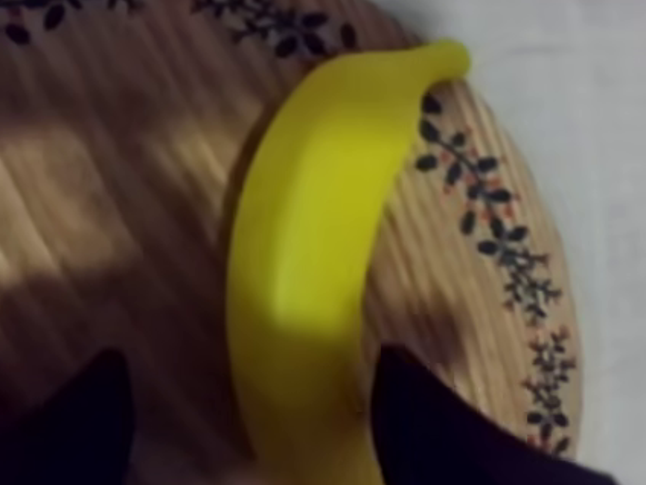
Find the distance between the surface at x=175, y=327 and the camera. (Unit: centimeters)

15.1 centimeters

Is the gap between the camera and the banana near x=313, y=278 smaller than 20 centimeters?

yes

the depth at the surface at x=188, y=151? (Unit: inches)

5.8 inches

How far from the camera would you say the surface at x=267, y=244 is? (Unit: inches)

5.0 inches

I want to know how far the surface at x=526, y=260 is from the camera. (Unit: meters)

0.181 meters

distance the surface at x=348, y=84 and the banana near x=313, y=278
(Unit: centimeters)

4.6 centimeters

